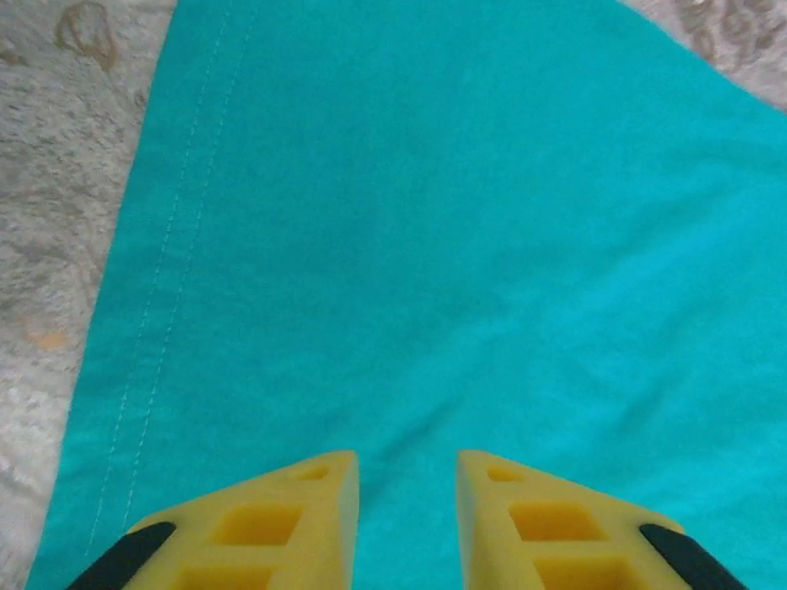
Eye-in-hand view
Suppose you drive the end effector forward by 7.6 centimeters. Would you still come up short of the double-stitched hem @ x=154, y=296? no
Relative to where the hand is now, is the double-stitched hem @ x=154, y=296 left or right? left
